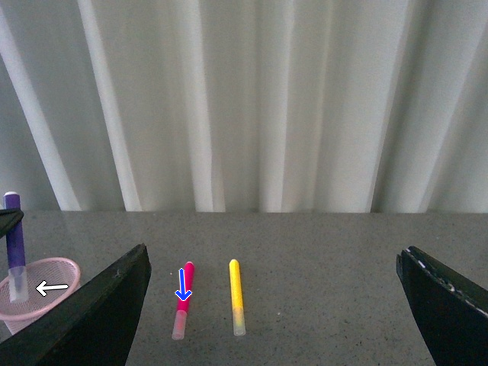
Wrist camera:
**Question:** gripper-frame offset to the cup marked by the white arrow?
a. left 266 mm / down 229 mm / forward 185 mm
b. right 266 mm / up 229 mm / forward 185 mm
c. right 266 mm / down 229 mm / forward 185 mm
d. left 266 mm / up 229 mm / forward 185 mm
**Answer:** a. left 266 mm / down 229 mm / forward 185 mm

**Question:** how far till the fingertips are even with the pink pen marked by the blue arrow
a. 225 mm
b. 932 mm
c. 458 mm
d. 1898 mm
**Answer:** a. 225 mm

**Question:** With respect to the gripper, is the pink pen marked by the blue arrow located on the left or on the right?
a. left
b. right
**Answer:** a. left

